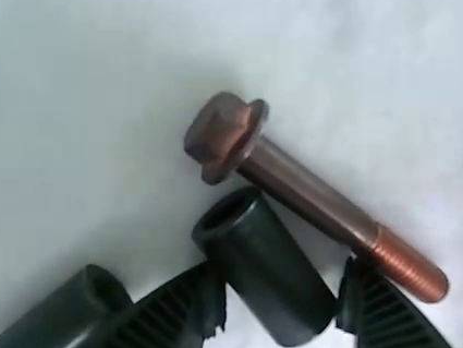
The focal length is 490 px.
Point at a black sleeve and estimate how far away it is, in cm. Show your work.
Location: (266, 266)
Endpoints: (217, 203), (315, 337)
Apparent span = √((315 − 217)² + (337 − 203)²) = 166 px
Actual span ≈ 3.8 cm
Distance from the camera = focal length × actual span / apparent span = 490 × 3.8 / 166 = 11.2 cm
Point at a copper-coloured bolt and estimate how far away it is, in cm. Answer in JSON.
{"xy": [316, 198], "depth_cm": 11.1}
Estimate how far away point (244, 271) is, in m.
0.107
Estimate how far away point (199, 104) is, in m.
0.109
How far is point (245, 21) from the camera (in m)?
0.106
